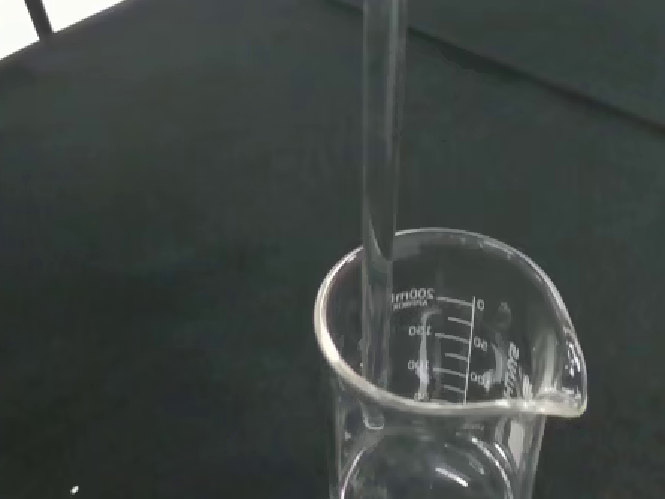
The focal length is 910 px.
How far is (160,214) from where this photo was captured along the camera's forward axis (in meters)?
0.428

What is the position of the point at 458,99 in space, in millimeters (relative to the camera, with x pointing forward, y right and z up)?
(489, 67, 81)

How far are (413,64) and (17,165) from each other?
222mm

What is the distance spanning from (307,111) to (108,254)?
140 millimetres

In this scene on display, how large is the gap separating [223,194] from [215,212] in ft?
0.042

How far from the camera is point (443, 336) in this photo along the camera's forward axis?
0.973ft

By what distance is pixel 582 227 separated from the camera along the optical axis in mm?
414

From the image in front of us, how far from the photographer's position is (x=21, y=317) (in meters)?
0.383

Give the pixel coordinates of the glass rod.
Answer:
(380, 109)

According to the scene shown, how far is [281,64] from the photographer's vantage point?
1.706 feet

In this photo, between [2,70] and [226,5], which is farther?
[226,5]

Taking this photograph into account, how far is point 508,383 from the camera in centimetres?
29.0

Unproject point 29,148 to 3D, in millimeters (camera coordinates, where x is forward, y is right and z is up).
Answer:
(468, -157, 52)

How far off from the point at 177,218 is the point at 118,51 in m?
0.160

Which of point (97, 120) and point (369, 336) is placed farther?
point (97, 120)

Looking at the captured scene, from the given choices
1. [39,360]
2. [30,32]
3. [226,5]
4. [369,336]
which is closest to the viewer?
[369,336]

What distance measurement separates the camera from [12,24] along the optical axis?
2.077 meters

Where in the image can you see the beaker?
[450, 408]

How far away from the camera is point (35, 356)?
36.8cm
